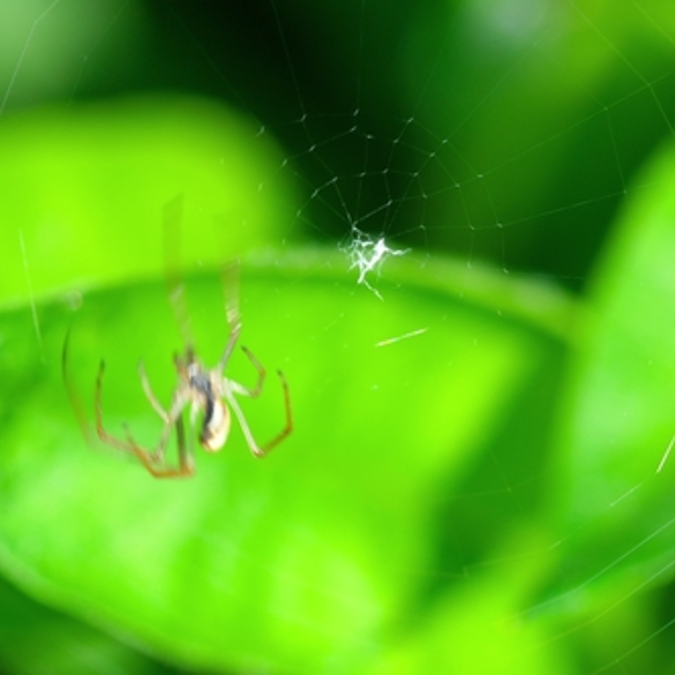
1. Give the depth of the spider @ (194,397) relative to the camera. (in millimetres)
The spider @ (194,397) is at a depth of 107 millimeters.
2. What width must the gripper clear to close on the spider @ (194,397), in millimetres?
In reality, the spider @ (194,397) is 14 millimeters wide.
